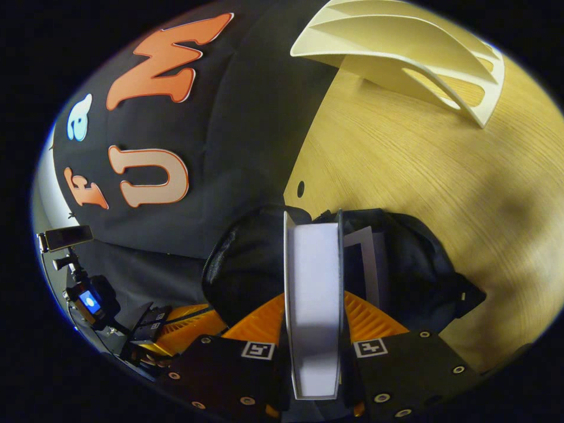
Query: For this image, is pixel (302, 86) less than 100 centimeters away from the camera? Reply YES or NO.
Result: YES
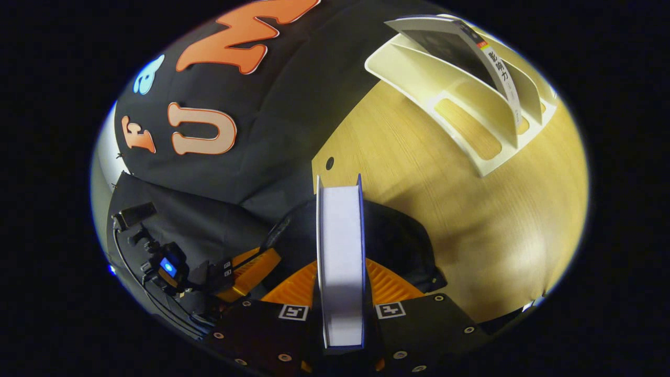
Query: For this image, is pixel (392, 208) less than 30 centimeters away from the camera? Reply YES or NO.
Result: NO
